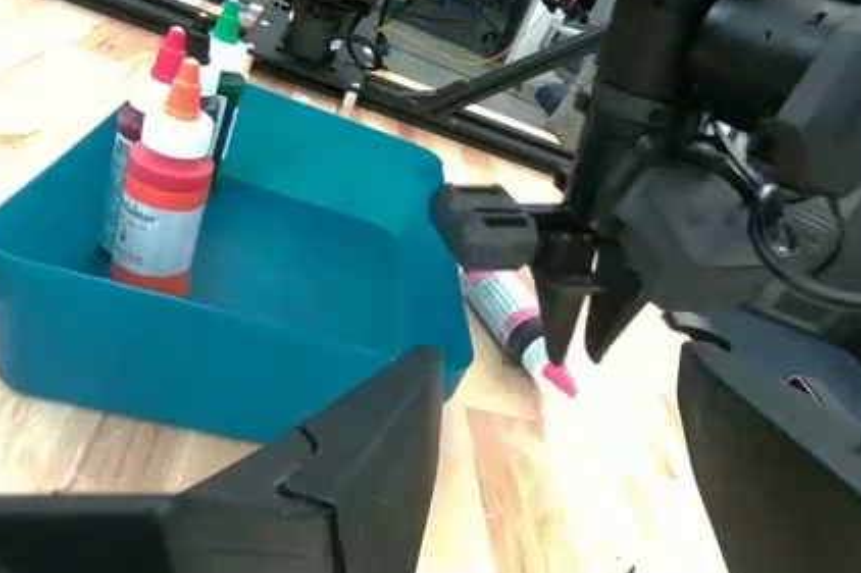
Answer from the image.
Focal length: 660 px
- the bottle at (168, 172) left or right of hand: left
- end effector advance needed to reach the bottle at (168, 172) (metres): 0.186
